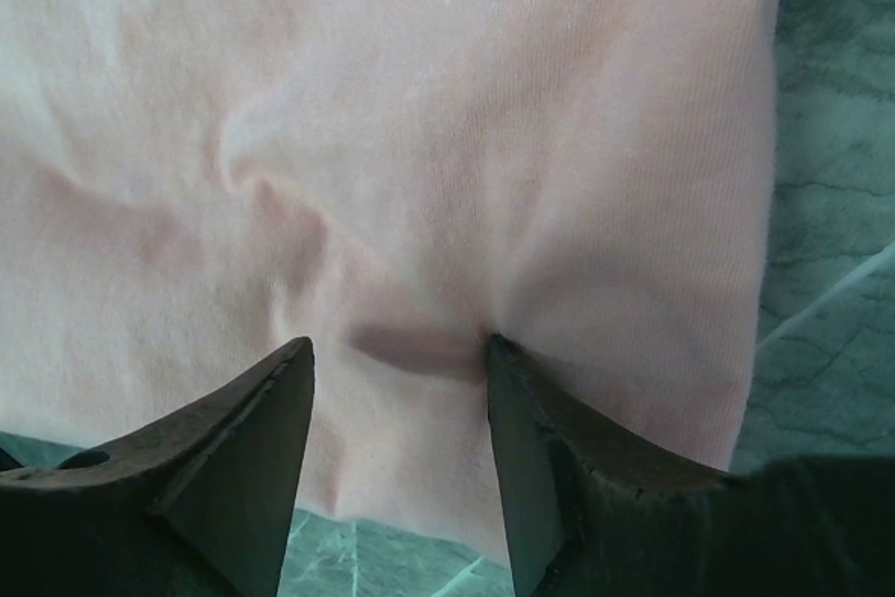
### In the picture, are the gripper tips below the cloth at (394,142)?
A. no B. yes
B

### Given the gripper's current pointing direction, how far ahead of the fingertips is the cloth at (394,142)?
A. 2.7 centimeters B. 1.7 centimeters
A

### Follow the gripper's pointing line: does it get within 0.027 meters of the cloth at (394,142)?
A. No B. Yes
A

